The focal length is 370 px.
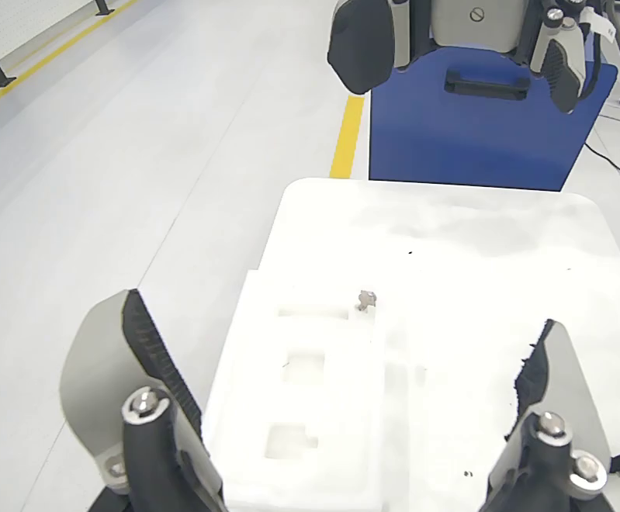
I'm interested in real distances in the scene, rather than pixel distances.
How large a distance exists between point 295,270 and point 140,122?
209.0 cm

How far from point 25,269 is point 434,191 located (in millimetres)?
1618

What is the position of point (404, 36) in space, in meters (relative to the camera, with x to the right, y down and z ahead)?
(0.059, -0.136, 0.240)

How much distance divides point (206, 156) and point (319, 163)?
22.81 inches

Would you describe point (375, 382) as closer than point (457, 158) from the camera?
Yes

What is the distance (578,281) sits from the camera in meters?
0.532

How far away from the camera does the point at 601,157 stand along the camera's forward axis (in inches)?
69.31

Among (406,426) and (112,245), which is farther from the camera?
(112,245)

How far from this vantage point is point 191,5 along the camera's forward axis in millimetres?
3778

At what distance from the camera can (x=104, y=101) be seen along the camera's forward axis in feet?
8.298

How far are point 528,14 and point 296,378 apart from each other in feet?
1.297

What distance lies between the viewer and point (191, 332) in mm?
1276

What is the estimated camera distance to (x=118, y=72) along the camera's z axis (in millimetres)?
2835

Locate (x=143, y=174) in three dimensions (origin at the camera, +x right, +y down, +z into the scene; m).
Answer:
(-0.802, -0.391, 1.941)

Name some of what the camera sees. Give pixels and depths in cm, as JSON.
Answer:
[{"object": "foam tray", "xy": [310, 430], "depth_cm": 39.1}, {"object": "blue cabinet", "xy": [482, 127], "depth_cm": 68.8}]

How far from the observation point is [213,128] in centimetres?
218.6

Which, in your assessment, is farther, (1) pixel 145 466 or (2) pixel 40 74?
(2) pixel 40 74

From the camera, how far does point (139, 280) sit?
1.459 meters
